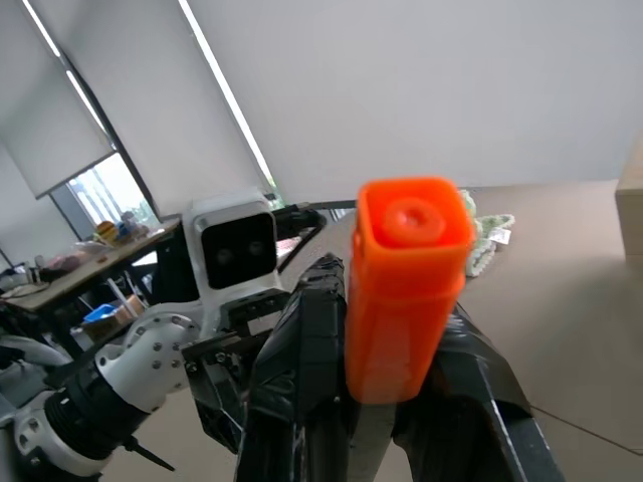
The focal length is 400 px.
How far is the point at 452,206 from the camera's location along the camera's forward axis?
0.182 feet

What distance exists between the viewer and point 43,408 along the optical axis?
0.816 feet

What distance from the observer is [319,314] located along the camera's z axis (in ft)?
0.227

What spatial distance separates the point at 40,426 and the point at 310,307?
0.868 feet

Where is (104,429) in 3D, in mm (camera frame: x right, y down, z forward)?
(-136, 121, 249)

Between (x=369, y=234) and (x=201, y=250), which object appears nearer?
(x=369, y=234)

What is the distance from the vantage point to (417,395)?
66mm

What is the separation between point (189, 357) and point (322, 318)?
0.466 feet

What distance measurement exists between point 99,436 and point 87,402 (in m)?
0.025

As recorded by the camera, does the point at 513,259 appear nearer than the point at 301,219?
No

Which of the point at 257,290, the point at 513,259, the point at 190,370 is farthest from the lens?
the point at 513,259

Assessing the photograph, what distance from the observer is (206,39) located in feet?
3.663

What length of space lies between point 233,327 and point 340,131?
82.7 cm

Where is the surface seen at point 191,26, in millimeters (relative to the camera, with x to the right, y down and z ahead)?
(-363, -617, 1130)

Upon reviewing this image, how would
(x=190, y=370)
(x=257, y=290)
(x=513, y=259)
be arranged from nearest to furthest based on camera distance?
(x=190, y=370) < (x=257, y=290) < (x=513, y=259)

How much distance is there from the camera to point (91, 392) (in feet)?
0.813

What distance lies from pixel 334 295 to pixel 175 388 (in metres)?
0.236

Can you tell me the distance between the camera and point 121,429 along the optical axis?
25.5cm

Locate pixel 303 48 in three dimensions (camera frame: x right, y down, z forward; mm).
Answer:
(-31, -445, 914)

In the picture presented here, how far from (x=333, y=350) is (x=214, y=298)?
0.545 ft

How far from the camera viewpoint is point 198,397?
7.07 inches

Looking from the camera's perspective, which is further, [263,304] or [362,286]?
[263,304]

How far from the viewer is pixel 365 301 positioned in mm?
55
